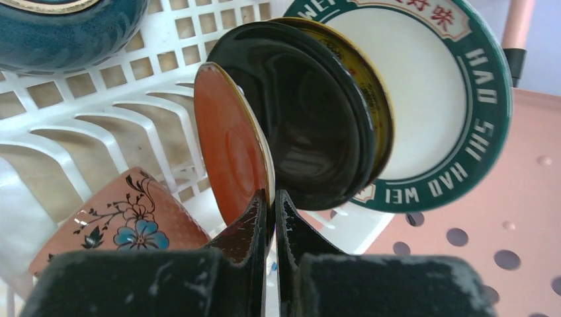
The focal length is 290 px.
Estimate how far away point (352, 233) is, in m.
0.269
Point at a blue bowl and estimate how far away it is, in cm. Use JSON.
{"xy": [61, 34], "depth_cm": 12.3}
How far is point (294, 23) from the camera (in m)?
0.175
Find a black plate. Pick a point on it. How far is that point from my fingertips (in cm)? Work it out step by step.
Where the fingertips would meet: pixel (273, 199), depth ≈ 14.9 cm
Black plate: pixel (295, 80), depth ≈ 18.8 cm
Forward = object depth − fingertip depth = 18.8 − 14.9 = 3.9 cm
Right of the fingertips ≈ 1.4 cm
Down from the fingertips ≈ -7.3 cm
Total distance = √(forward² + right² + down²) = √(3.9² + 1.4² + (-7.3)²) = 8.4 cm
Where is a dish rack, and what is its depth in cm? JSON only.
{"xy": [94, 122], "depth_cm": 18.2}
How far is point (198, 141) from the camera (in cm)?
20.7
